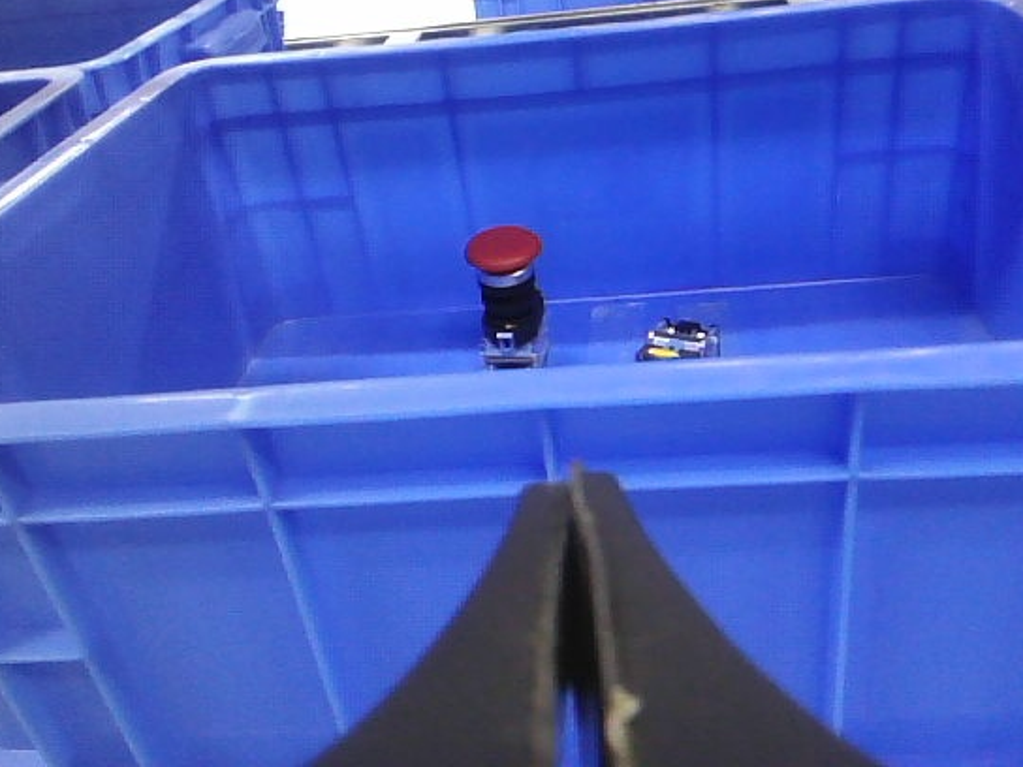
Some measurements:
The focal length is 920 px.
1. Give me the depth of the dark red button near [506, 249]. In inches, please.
17.7 in
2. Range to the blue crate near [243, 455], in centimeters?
21.0 cm
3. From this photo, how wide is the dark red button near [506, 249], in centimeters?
3.6 cm
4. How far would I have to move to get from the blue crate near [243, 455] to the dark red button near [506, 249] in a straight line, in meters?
0.250 m
